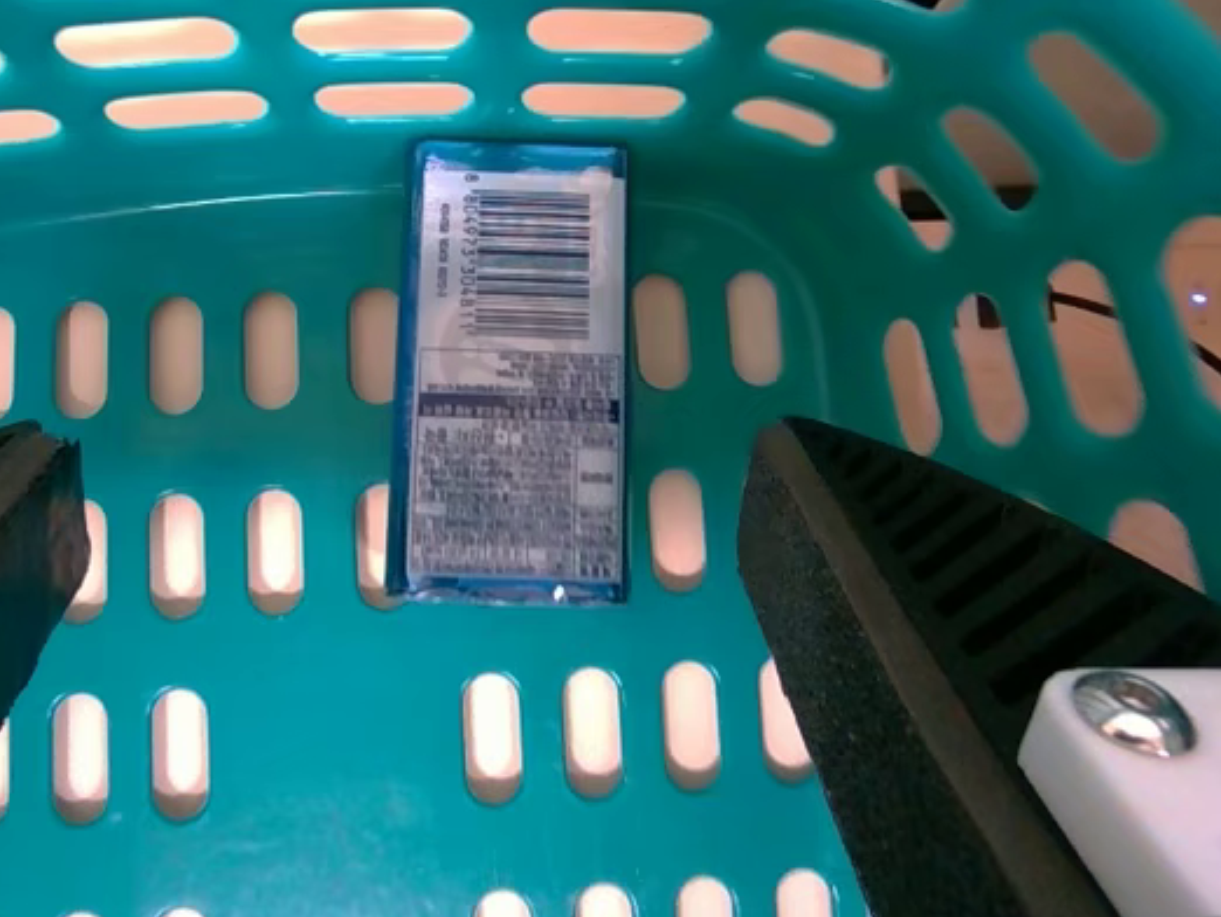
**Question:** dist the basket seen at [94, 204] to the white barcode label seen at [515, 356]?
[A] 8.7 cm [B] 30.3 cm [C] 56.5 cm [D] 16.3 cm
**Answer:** [A]

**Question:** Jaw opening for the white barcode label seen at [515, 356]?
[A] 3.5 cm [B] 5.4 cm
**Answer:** [A]

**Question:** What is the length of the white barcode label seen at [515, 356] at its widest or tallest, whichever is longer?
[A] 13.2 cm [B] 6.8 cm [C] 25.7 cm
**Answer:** [B]

